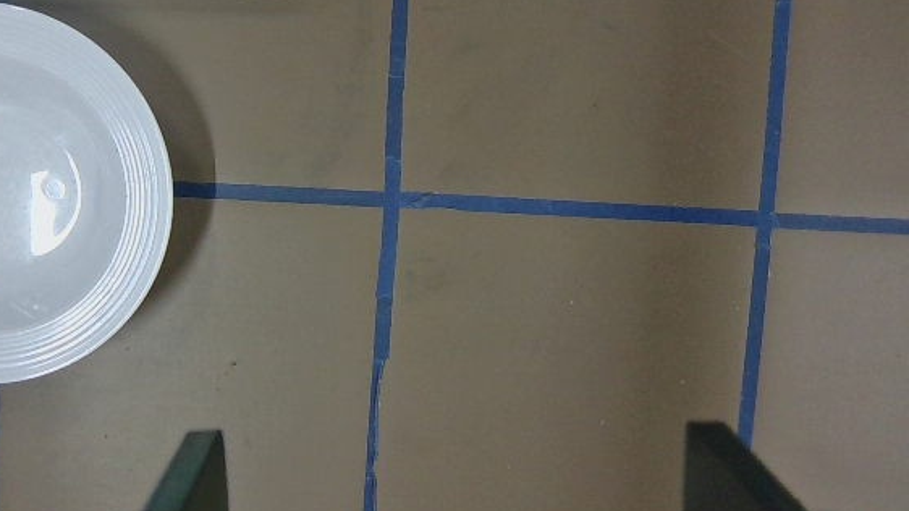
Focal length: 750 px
How much up-down offset separates the white round plate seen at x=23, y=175 from the TCP's approach line in the tool frame?
Up 1.1 inches.
how far do I still have to push forward to be even with the white round plate
12.1 inches.
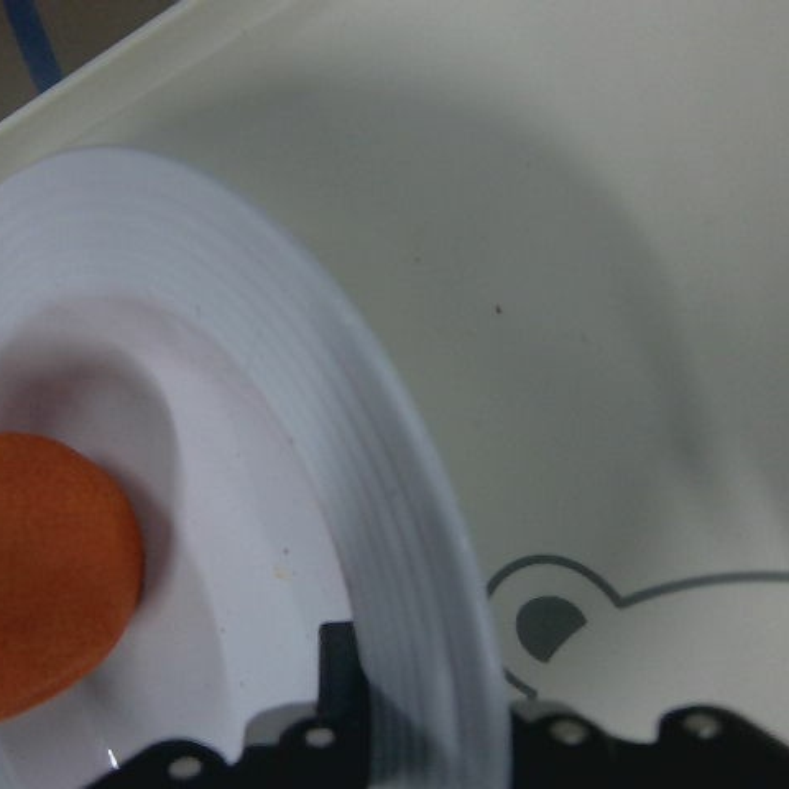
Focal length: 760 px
How much up-down offset separates the plate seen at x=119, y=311 from the TCP's approach line in the tool frame?
Up 3.0 inches.
how far do I still have to push forward to be even with the plate
0.4 inches.
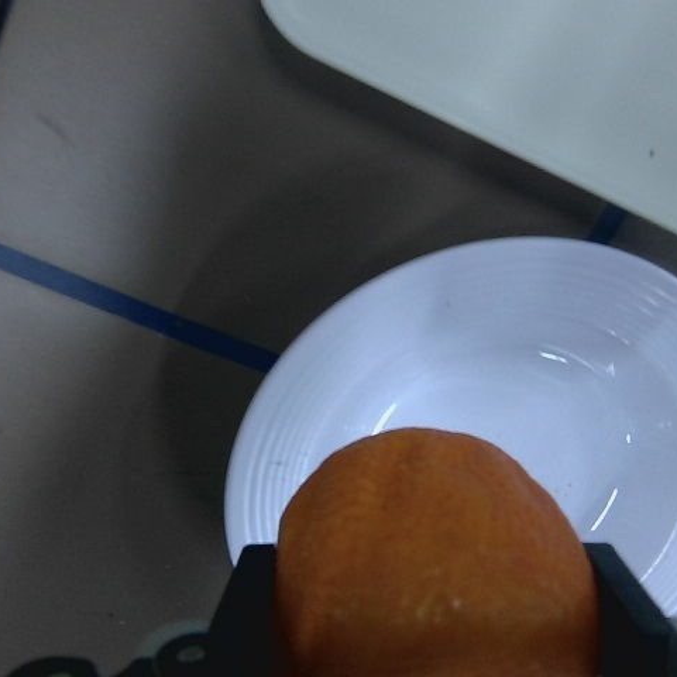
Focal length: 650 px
How much up-down offset separates the white round plate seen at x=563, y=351 from the TCP's approach line in the tool frame?
Up 1.7 inches.
how far do I still have to push forward to be even with the white round plate
4.0 inches.
